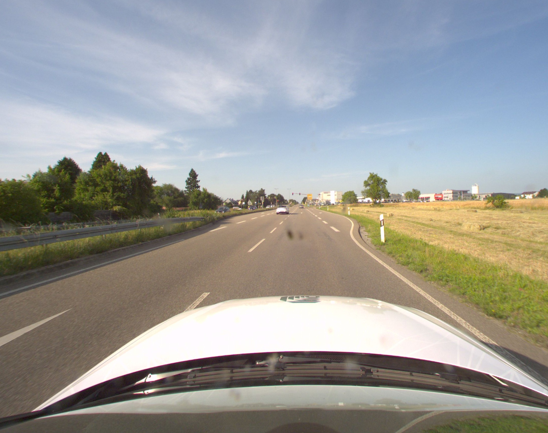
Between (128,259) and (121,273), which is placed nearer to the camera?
(121,273)

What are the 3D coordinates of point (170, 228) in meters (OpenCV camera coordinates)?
(-5.47, 0.61, 13.72)

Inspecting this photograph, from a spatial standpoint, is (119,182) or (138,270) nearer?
(138,270)

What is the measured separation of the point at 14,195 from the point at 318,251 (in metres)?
29.5

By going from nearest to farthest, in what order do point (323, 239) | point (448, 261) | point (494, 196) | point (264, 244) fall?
point (448, 261) < point (264, 244) < point (323, 239) < point (494, 196)

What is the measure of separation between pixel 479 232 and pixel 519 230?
161 cm

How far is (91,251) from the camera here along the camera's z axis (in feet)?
24.4

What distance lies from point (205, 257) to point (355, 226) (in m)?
11.8

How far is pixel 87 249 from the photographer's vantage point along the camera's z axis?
7.34 meters

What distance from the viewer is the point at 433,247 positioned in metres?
8.14

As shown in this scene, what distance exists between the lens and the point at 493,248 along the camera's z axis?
317 inches

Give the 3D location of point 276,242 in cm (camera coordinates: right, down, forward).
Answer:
(16, 102, 986)

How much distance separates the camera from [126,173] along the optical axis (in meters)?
41.7

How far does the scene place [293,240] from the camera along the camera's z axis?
10.4 meters

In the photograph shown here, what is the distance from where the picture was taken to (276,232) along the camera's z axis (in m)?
13.3

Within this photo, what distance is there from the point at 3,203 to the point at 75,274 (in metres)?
26.0

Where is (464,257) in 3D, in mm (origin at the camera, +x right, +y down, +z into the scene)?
(5361, 1132, 6345)

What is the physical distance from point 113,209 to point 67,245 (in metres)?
34.7

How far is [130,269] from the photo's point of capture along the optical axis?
20.3 feet

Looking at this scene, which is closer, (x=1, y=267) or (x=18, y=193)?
(x=1, y=267)

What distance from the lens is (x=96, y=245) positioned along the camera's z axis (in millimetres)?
7745

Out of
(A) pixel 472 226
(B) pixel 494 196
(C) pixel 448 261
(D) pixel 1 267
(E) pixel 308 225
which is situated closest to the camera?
(D) pixel 1 267

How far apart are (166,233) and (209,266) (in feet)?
21.0
